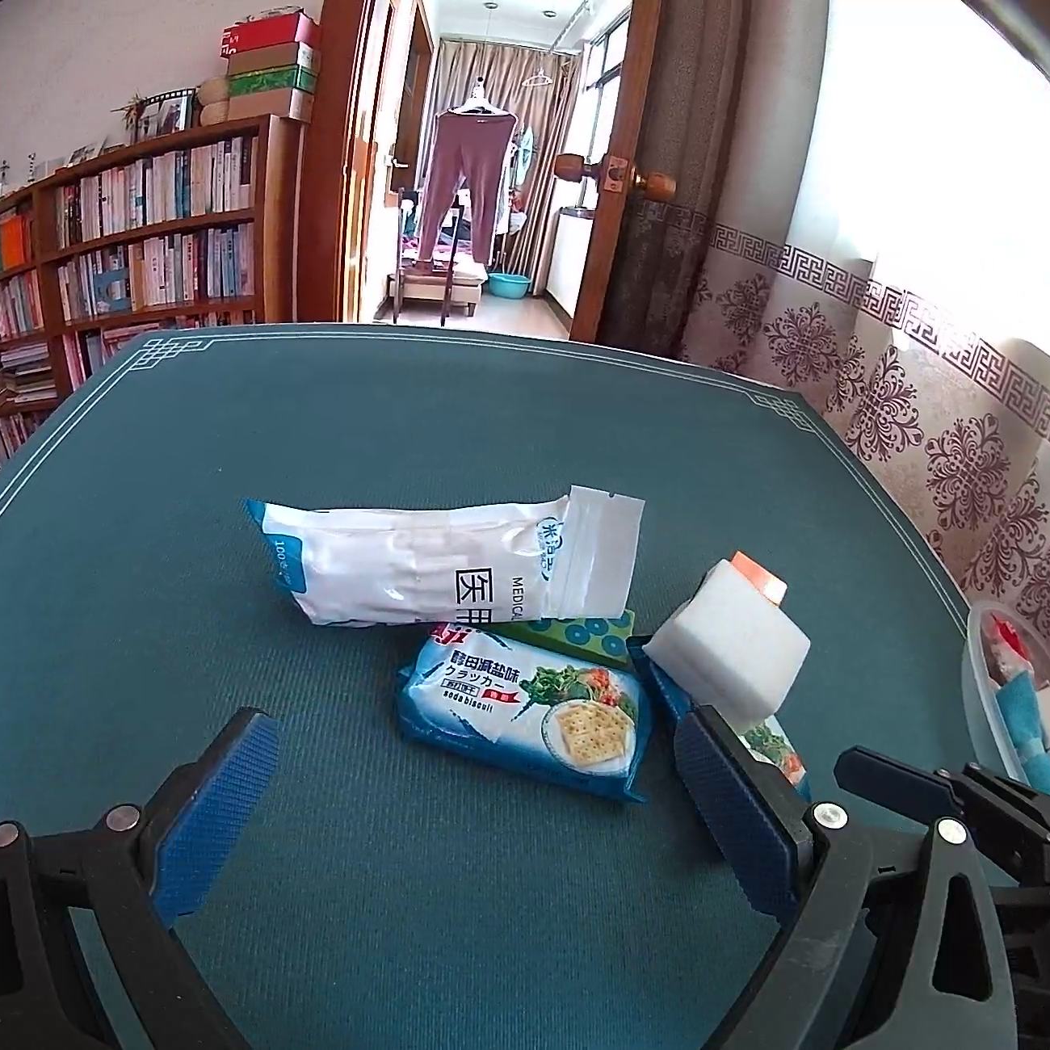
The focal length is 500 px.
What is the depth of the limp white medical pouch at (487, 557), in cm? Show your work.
Physical size ≈ 12.3 cm
Edges: (277, 566), (635, 551)
Apparent size = √((635 − 277)² + (566 − 551)²) = 358 px
Distance = focal length × physical size / apparent size = 500 × 12.3 / 358 = 17.2 cm
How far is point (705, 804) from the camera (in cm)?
9.0
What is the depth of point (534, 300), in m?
3.623
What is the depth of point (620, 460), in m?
0.317
